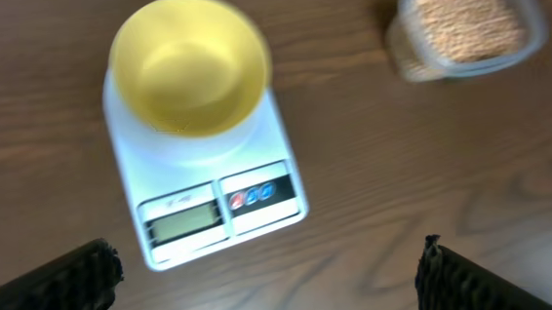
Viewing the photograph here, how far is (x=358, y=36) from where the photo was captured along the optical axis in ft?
1.261

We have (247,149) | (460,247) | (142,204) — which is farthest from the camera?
(460,247)

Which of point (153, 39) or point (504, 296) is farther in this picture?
point (153, 39)

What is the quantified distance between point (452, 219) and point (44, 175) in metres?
0.421

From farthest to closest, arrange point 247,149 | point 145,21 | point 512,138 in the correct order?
point 512,138 → point 247,149 → point 145,21

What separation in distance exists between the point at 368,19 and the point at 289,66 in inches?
5.02

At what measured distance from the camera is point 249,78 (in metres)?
0.278

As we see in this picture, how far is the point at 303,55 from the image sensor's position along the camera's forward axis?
36.2cm

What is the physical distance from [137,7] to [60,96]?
4.76 inches

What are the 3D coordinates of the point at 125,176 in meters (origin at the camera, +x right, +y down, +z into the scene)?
(-0.131, 0.019, 0.272)

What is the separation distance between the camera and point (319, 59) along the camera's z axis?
0.365m

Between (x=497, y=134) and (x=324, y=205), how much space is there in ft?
0.836

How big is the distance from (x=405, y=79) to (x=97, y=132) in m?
0.347

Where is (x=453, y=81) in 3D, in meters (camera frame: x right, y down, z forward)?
(0.227, -0.094, 0.404)

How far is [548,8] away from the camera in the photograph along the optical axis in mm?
474

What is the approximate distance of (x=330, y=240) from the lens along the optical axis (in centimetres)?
32.7

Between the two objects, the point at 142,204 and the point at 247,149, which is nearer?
the point at 142,204

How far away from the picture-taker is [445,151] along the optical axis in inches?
14.95

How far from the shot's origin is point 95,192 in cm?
28.5

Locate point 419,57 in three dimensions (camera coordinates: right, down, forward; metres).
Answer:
(0.150, -0.102, 0.330)

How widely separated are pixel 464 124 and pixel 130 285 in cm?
41.1

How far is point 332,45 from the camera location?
0.374 meters

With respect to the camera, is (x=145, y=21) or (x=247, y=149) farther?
(x=247, y=149)
